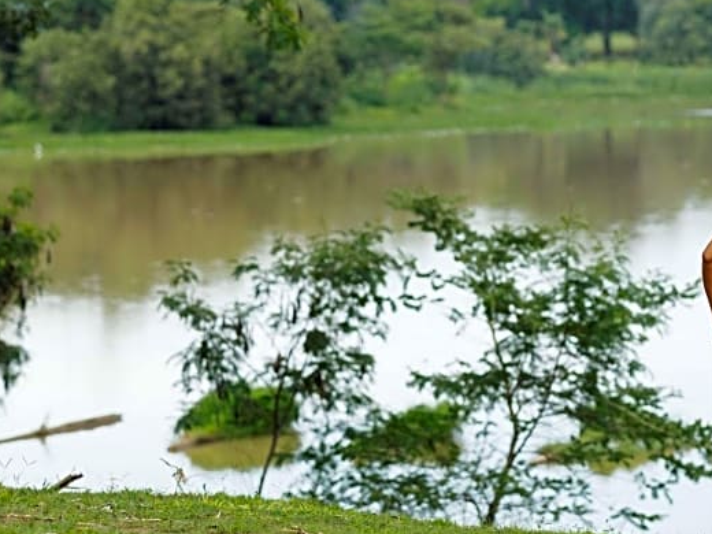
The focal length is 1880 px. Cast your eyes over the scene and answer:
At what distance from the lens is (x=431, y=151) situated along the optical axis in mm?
59046

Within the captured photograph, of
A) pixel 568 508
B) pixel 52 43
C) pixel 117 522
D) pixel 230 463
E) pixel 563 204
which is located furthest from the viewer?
pixel 52 43

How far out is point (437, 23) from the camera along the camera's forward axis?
255ft

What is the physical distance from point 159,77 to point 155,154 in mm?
3998

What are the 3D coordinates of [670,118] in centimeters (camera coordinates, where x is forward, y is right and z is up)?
(7385, 1246, 588)

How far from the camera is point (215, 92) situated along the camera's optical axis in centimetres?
6283

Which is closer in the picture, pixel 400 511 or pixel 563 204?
pixel 400 511

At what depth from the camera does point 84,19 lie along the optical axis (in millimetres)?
68600

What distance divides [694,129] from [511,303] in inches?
2051

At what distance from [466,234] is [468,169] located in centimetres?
3423

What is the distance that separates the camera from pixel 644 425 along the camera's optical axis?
15686 mm

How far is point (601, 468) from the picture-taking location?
17713mm

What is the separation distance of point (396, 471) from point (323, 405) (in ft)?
3.79

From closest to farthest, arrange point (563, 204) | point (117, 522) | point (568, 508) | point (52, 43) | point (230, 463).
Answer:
1. point (117, 522)
2. point (568, 508)
3. point (230, 463)
4. point (563, 204)
5. point (52, 43)

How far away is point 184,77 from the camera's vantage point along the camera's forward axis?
202 feet

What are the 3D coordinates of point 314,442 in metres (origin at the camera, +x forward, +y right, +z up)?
(19.16, -0.42, -1.78)

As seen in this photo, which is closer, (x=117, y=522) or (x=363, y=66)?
(x=117, y=522)

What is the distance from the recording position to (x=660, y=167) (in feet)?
165

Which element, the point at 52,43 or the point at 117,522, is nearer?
the point at 117,522

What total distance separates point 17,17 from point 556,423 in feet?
22.0

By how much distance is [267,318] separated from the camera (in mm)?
17611

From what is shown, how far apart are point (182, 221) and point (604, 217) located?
8.76 meters

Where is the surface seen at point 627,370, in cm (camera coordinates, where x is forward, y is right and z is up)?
(1618, 235, -90)
